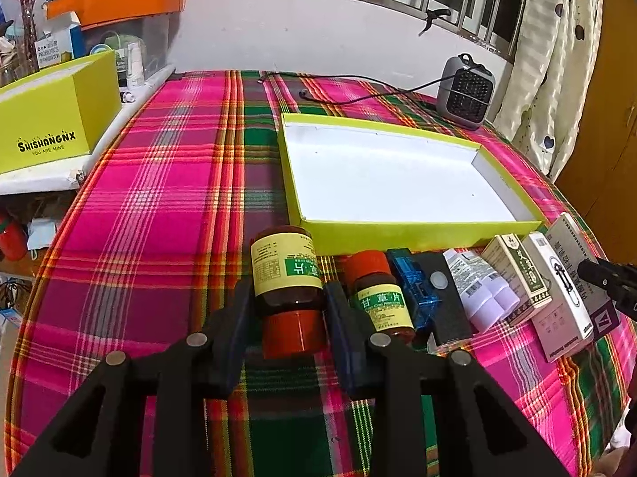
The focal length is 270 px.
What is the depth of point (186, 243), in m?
0.179
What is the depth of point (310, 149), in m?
0.276
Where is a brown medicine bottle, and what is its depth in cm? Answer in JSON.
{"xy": [285, 268], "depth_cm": 11.1}
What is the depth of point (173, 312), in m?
0.142
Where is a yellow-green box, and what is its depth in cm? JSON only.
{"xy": [349, 171], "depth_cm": 25.7}
